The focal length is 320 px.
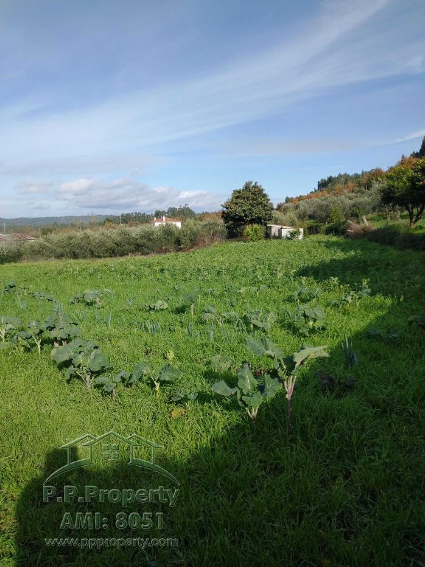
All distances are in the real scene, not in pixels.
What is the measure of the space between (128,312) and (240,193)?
26337 mm

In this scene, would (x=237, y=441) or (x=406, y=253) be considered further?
(x=406, y=253)

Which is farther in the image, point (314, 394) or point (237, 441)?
point (314, 394)

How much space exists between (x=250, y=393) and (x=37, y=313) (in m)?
5.62

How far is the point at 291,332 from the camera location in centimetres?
461

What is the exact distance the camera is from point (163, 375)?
3.15 meters

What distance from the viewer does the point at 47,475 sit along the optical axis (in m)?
2.30

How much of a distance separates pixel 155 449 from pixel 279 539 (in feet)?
3.58

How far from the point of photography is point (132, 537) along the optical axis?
6.06 feet

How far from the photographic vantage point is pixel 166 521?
1.92m

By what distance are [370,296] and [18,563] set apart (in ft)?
19.8

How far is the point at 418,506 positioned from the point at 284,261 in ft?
35.5

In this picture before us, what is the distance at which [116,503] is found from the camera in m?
2.06

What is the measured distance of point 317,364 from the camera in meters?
3.58

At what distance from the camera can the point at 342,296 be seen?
587 centimetres

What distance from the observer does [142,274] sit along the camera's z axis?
37.0 ft

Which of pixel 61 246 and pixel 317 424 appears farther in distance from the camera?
pixel 61 246

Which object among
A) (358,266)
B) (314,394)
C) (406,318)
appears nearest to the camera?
(314,394)

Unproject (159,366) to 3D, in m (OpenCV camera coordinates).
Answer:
(-0.61, 0.95, 3.68)

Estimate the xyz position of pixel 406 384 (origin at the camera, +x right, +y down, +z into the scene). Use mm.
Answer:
(1841, 957, 3068)

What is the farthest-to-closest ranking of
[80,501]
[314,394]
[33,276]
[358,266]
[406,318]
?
[33,276] → [358,266] → [406,318] → [314,394] → [80,501]

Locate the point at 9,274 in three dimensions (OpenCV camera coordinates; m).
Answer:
(-9.02, -0.38, 14.40)

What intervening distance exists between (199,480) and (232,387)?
1.09m
